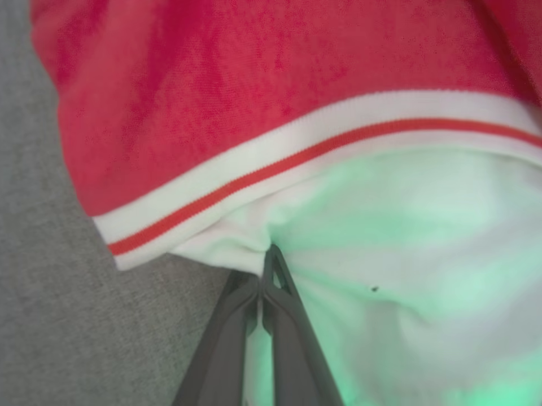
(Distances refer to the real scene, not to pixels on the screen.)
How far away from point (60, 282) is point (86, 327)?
0.058 ft

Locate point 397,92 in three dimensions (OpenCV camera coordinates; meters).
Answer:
(0.036, -0.032, 0.084)

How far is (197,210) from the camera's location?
0.081 meters

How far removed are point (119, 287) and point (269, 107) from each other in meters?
0.074

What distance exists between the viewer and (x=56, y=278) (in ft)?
0.284

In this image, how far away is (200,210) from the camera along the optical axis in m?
0.081

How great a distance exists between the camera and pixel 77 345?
0.085m

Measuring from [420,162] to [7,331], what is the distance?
146 mm

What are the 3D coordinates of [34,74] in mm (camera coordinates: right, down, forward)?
(-80, -44, 92)

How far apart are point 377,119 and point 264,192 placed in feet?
0.127

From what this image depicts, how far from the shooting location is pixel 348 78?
85 millimetres

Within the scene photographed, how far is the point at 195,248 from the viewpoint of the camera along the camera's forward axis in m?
0.084

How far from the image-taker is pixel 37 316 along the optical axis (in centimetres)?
8.5

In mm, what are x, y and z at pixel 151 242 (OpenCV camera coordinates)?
(-34, 11, 78)

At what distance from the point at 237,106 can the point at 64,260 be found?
7.5 cm

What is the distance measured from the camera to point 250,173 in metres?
0.084

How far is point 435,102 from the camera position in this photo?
85mm

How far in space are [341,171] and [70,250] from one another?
91mm
